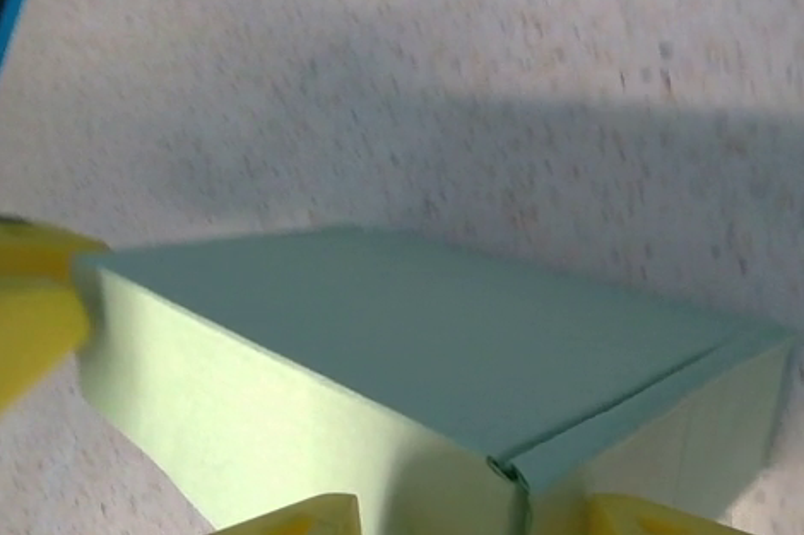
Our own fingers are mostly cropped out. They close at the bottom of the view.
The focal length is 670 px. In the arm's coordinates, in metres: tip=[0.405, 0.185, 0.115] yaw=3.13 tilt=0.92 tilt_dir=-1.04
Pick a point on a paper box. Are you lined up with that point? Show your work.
Paper box: pixel (464, 390)
Where the gripper would land if lowered vertically: (470, 527)
Error right in the picture ≈ -0.005 m
Error up in the picture ≈ 0.020 m
Picture right, in the arm's axes = (cos(yaw), sin(yaw)) = (cos(3.13), sin(3.13)) = (-1.000, 0.012)
Picture up, in the arm's axes = (-sin(yaw), cos(yaw)) = (-0.012, -1.000)
Move = error right × picture right + error up × picture up = -0.005 × (-1.000, 0.012) + 0.020 × (-0.012, -1.000) = (0.005, -0.020) m
New position = tip + move = (0.405, 0.185) + (0.005, -0.020) = (0.410, 0.165) m
Distance to move = √(0.005² + (-0.020)²) = 0.021 m
Lined up (within 0.02 m)? 0.021 ≥ 0.02, so no
